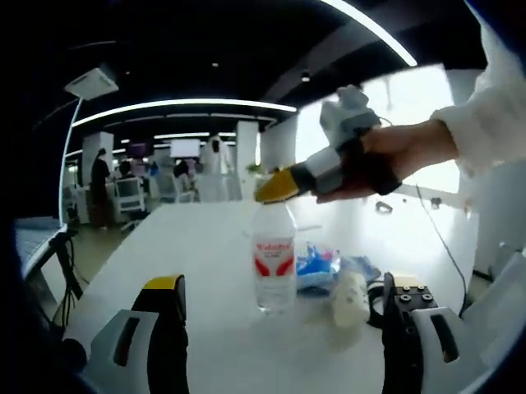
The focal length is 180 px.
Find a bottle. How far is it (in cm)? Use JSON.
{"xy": [274, 226], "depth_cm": 18.4}
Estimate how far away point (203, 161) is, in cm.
259.9
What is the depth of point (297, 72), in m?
2.665
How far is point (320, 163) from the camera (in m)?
0.168
